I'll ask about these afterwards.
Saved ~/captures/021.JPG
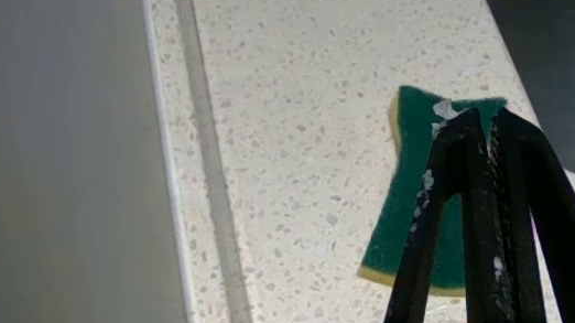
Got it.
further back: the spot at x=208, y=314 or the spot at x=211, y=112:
The spot at x=211, y=112.
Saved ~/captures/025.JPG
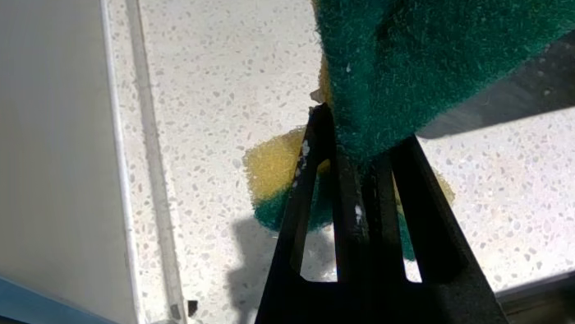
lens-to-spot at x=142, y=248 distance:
27.0 centimetres.
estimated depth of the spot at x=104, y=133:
26.5 centimetres.
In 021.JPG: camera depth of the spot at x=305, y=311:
31.9 centimetres.
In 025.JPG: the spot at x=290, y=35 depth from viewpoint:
36.7 centimetres.
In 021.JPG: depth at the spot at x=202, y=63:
36.8 centimetres.
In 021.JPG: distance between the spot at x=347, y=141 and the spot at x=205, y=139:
6.5 centimetres.
